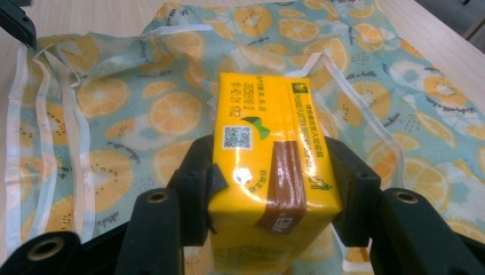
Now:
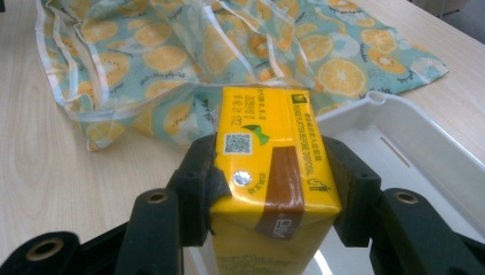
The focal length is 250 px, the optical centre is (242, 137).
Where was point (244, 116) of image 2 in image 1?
moved
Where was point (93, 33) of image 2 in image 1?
[93, 100]
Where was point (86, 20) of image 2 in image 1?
[88, 78]
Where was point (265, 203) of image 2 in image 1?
moved
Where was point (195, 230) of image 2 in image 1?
on the gripper
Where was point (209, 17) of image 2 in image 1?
hidden
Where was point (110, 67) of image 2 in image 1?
[103, 176]
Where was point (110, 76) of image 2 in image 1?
[100, 193]
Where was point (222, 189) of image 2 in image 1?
moved
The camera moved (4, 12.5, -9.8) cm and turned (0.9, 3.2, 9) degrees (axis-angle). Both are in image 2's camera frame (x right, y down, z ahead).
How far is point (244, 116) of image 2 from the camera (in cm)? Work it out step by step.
Same point in image 1: it moved, so can't triangulate
Depth ≈ 9.8 cm
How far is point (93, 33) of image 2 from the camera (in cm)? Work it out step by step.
Same point in image 1: (93, 100)
Lens distortion: small
With the camera's turn undone = (93, 100) rotated by (-0.9, -3.2, -9) degrees = (70, 128)
Disparity in y = 128 − 33 = 95 px
Pixels from centre = 128 − 137 = -9 px
Depth = (focal length × move down − pixels from centre × move ahead) / disparity = (250 × 12.5 − (-9) × (-9.8)) / 95 = (3125 − 88.2) / 95 = 3036.8 / 95 = 32.0 cm
